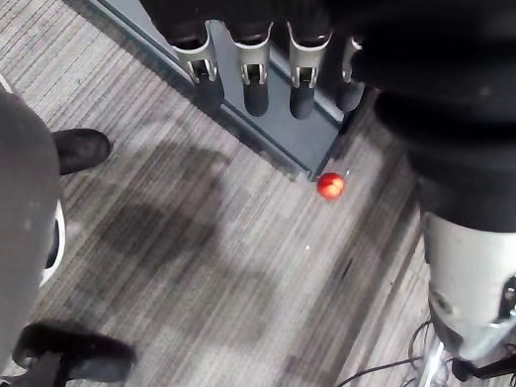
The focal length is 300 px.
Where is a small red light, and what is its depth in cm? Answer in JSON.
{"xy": [330, 186], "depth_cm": 71.1}
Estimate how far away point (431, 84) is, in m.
0.057
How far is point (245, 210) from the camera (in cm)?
65.6
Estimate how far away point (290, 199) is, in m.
0.702
